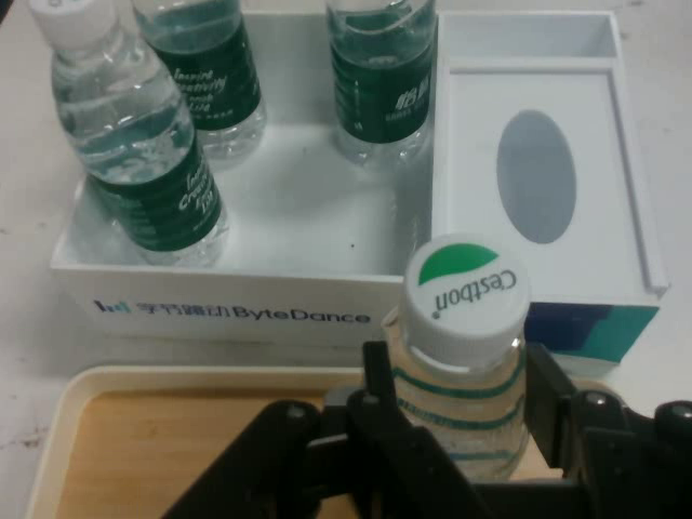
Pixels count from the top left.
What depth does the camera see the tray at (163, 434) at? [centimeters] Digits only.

35.8

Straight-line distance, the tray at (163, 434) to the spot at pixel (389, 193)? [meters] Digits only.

0.204

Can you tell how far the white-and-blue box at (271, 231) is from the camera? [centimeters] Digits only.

42.4

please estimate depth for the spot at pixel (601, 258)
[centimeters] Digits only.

32.0

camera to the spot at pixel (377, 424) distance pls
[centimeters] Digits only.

12.4

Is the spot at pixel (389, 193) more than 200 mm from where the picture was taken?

Yes.

